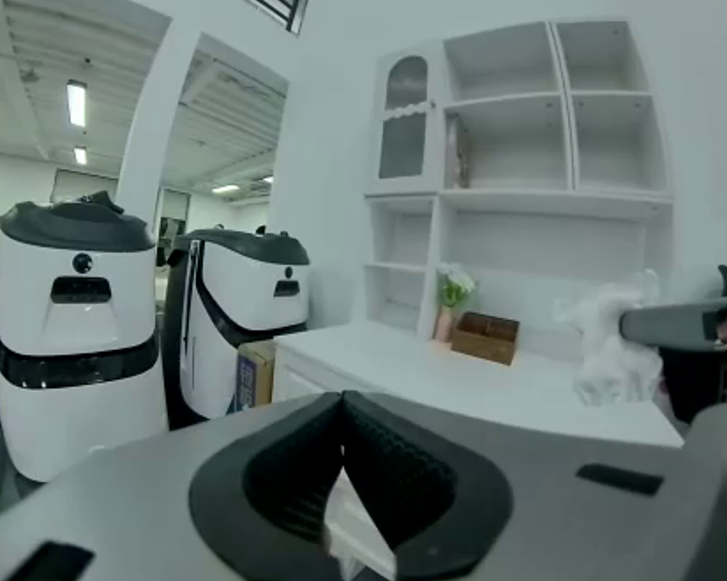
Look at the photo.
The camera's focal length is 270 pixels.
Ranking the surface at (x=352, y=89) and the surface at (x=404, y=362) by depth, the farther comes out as the surface at (x=352, y=89).
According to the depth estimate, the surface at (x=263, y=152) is 143.6 in from the camera.
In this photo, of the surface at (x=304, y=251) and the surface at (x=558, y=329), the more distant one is the surface at (x=304, y=251).
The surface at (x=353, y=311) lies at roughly 41.0 in from the camera.
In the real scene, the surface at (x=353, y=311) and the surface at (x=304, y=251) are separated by 17.6 in, point to point.
